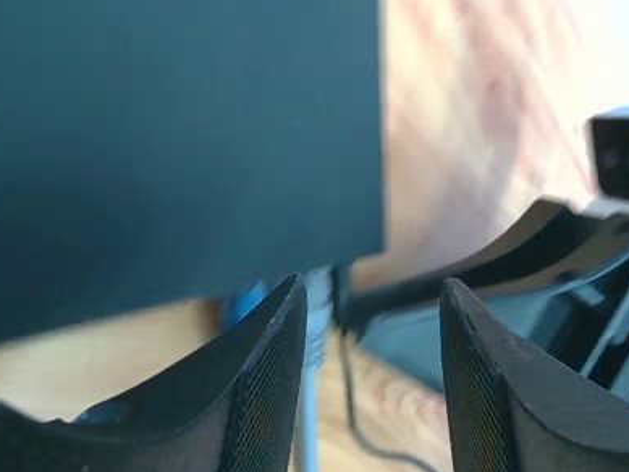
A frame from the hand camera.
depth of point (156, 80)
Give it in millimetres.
Approximately 151mm
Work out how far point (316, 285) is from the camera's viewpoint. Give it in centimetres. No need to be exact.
Approximately 21cm
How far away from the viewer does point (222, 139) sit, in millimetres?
Approximately 167mm
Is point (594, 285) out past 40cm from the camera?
No
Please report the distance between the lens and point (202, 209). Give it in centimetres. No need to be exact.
Approximately 16cm
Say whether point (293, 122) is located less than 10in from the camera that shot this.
Yes
